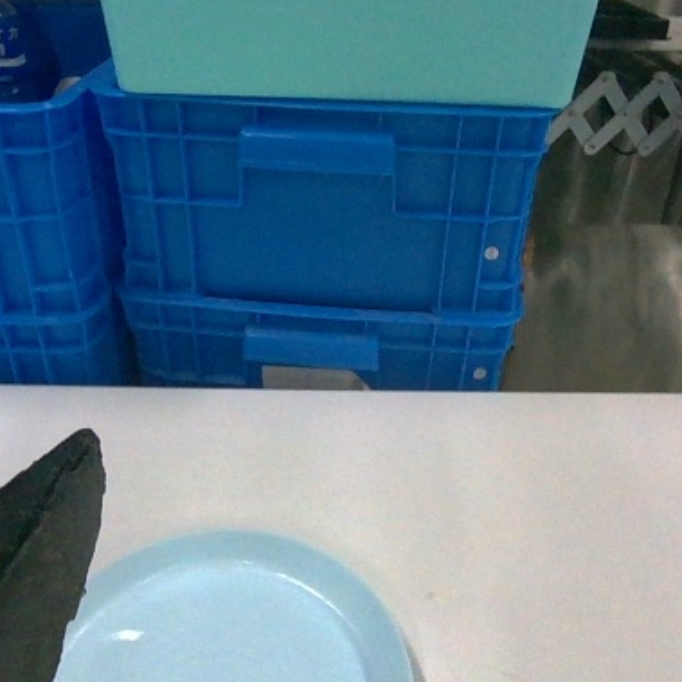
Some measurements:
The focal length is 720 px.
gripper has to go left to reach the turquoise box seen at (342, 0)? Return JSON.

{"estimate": true}

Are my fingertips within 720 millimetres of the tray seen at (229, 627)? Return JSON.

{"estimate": true}

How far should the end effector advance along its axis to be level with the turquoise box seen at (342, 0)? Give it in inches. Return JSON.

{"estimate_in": 15.6}

